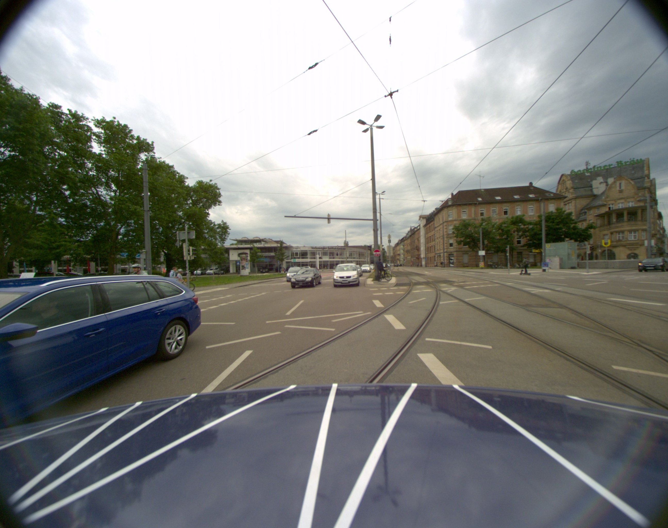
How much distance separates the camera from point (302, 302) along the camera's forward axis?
1063cm

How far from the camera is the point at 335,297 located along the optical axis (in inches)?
464

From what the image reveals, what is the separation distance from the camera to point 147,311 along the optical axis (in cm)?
372

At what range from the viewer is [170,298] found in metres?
4.29

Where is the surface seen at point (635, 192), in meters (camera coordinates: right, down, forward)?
(75.46, -18.64, 58.95)

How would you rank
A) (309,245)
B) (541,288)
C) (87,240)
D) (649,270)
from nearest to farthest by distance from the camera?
1. (541,288)
2. (87,240)
3. (649,270)
4. (309,245)

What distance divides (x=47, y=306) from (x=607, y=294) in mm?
18067

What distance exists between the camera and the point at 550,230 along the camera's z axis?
148 ft

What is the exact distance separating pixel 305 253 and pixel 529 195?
6191 centimetres

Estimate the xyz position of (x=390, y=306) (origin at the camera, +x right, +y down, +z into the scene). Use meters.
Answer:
(2.14, 1.57, 9.16)

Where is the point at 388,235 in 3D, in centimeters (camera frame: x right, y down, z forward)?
(585, -347, 2598)

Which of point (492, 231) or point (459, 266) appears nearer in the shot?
point (492, 231)

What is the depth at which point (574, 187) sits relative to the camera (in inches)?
2600

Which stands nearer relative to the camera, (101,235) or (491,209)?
(101,235)

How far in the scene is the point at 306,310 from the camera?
8.72 m

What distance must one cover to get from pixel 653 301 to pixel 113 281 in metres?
43.6

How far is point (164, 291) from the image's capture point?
4.14 m

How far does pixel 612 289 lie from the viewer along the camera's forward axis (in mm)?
12271

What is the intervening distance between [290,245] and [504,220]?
173ft

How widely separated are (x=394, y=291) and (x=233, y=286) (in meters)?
15.1

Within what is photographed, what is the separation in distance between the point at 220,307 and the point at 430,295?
10112 millimetres

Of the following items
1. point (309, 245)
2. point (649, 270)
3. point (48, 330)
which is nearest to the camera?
point (48, 330)

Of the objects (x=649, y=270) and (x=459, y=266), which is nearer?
(x=649, y=270)
